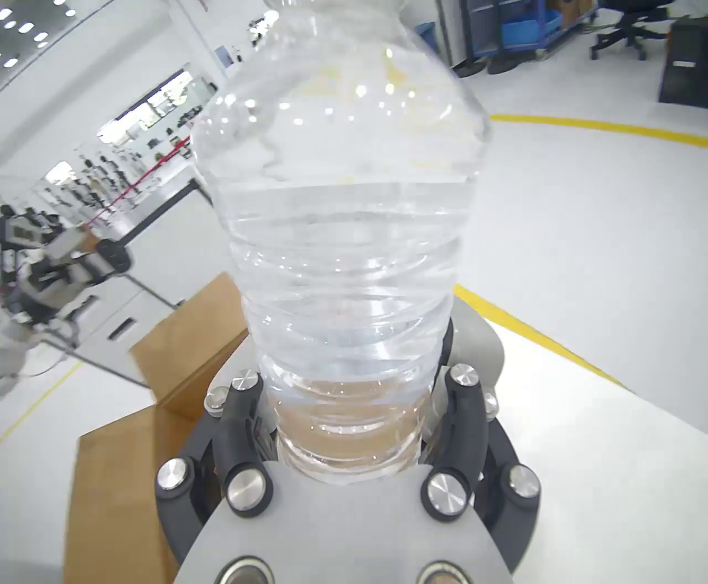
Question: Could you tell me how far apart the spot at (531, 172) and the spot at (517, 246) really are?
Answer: About 0.616 m.

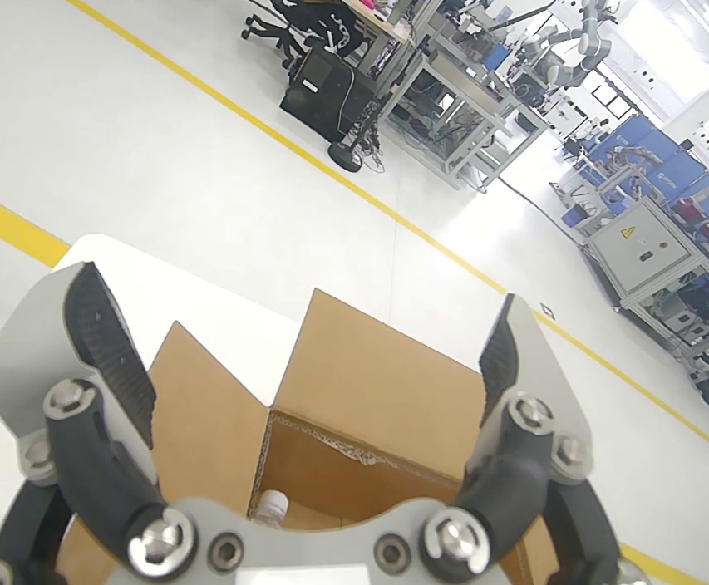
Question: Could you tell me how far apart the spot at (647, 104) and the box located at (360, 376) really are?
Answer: About 8.045 m.

